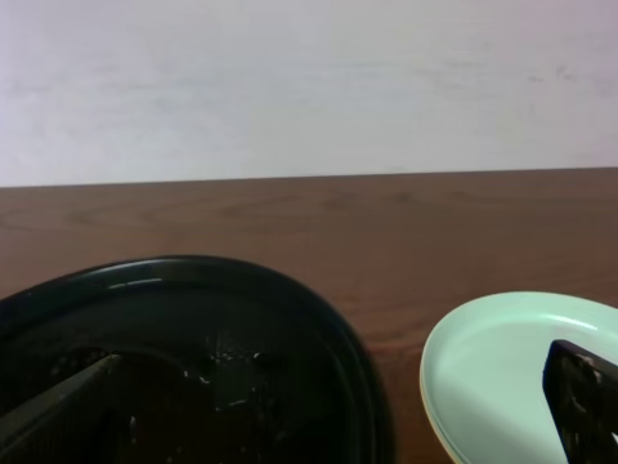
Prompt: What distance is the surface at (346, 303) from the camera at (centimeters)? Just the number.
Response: 37.4

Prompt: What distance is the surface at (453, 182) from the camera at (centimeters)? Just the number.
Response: 58.7

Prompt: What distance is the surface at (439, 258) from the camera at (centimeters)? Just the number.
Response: 42.7

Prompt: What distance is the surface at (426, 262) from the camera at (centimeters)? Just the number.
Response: 42.1

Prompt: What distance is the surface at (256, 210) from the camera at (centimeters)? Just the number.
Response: 53.7

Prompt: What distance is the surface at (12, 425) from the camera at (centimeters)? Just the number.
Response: 6.6

